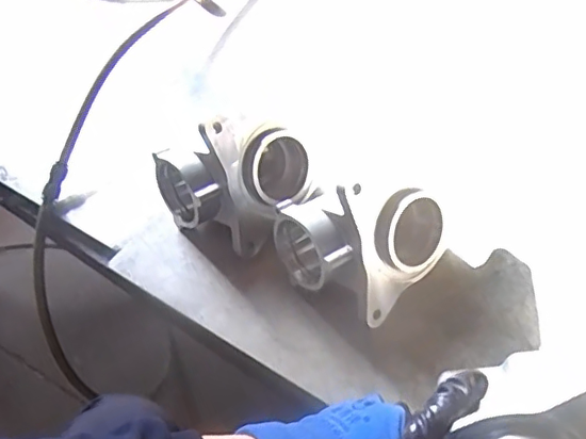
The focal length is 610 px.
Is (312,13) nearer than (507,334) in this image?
No

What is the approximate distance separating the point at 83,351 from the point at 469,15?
0.822m

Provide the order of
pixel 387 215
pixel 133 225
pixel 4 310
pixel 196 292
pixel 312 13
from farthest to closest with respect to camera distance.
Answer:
pixel 4 310
pixel 133 225
pixel 312 13
pixel 196 292
pixel 387 215

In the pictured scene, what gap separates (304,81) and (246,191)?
347 millimetres

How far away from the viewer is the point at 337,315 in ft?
1.783

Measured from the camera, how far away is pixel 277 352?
0.533 metres

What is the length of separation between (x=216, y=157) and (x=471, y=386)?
0.956ft

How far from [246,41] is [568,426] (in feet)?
1.994

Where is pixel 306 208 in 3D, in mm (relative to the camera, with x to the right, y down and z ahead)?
(12, -10, 539)

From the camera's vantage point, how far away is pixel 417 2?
870 mm

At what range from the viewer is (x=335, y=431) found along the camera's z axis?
406 millimetres

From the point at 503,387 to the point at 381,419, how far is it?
0.346 ft

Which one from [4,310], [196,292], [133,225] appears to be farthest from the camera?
[4,310]

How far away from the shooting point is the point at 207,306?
565 mm

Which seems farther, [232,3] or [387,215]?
[232,3]

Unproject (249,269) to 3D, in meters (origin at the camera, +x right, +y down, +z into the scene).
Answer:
(-0.042, 0.049, 0.596)

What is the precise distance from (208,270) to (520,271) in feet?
0.971

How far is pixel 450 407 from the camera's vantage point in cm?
42.1

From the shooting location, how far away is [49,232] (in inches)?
25.80

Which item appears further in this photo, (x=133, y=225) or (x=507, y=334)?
(x=133, y=225)

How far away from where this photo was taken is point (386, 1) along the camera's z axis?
2.837 feet

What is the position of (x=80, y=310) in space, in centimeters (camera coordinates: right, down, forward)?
(-37.0, 15.9, 105.7)

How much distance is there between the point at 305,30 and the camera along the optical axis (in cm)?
84.4
